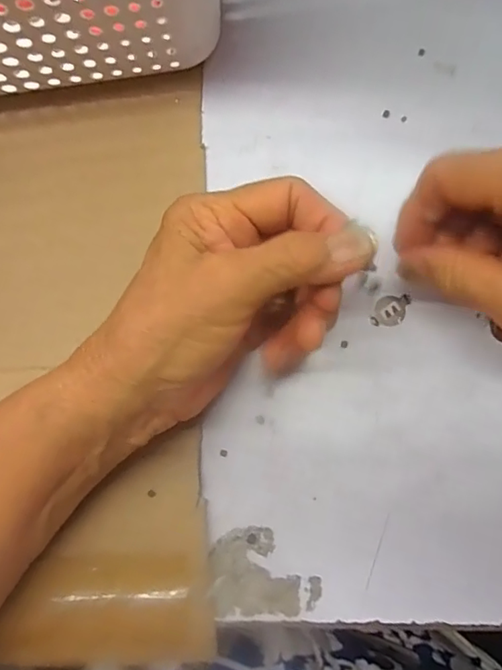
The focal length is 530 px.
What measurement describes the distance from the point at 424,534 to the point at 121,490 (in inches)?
5.94

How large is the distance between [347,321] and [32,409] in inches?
6.22

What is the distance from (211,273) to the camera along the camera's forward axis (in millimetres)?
195

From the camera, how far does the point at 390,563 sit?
0.266m

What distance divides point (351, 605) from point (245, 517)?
64mm

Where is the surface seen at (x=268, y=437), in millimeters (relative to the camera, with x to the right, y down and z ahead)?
(9, 52, 277)

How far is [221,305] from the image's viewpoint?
0.194 metres

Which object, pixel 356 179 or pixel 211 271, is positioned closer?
pixel 211 271

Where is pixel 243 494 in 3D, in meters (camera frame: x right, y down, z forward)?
(-0.003, 0.079, 0.273)

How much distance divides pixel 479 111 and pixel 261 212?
0.164 metres

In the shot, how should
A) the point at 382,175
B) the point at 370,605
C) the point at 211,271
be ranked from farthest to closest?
the point at 382,175, the point at 370,605, the point at 211,271

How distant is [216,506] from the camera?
27.2 cm

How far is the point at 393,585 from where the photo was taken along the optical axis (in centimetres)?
26.4

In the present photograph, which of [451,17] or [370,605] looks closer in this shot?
[370,605]

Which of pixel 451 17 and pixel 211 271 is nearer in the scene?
pixel 211 271

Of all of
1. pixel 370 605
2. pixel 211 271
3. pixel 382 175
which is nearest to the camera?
pixel 211 271

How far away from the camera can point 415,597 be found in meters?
0.263

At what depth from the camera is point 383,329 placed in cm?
28.0

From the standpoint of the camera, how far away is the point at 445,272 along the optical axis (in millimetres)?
230

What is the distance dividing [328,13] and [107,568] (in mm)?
330

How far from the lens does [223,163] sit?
29.5 cm

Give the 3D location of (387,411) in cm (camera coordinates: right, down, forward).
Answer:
(7.0, 3.8, 27.4)

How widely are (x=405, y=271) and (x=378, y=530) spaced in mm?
128
